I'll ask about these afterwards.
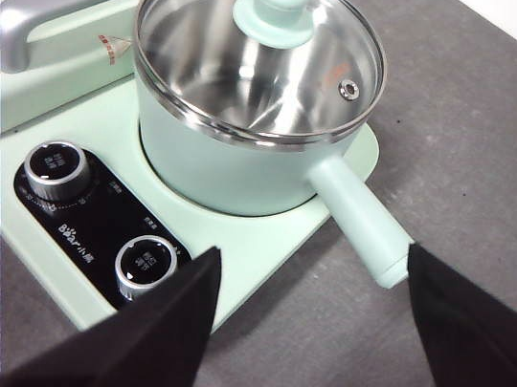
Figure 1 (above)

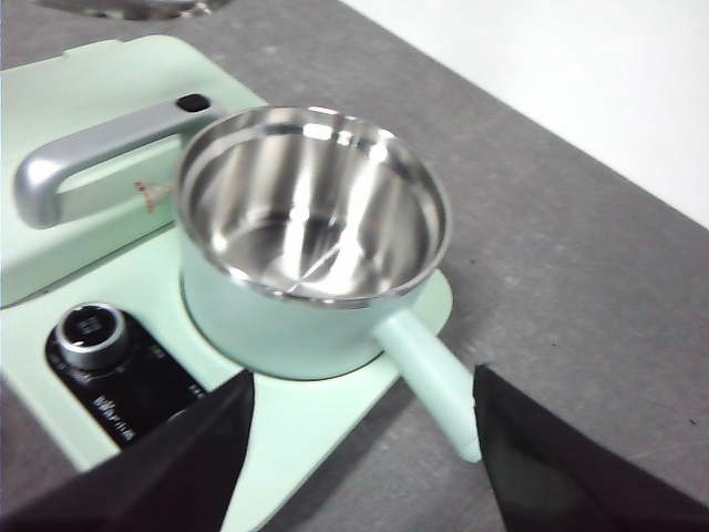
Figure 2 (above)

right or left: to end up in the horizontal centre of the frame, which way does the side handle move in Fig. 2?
Right
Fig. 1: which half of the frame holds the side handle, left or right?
Right
